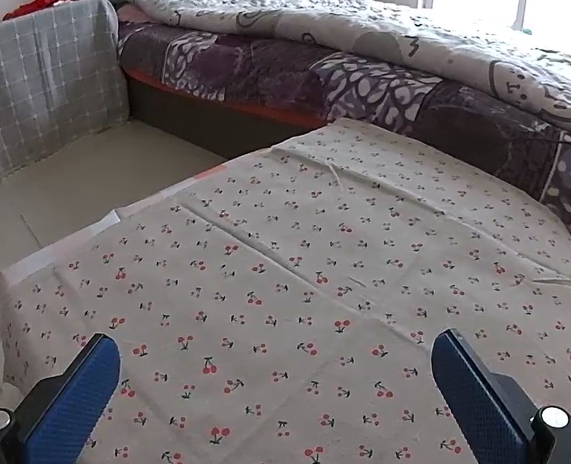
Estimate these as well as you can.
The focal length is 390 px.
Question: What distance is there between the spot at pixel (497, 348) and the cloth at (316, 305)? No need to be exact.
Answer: 192 mm

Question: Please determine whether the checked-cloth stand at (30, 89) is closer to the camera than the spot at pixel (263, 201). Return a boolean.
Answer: false

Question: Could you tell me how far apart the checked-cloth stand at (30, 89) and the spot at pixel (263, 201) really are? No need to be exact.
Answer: 1099 mm

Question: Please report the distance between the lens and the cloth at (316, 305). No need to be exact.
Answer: 383 mm

